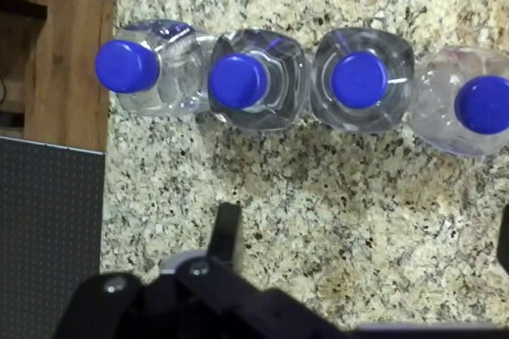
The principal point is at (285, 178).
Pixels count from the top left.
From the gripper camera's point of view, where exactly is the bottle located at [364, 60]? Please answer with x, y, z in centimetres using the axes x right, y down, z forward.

(4.1, -6.0, 24.5)

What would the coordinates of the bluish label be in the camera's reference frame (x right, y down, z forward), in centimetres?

(-7.5, -9.6, 30.7)

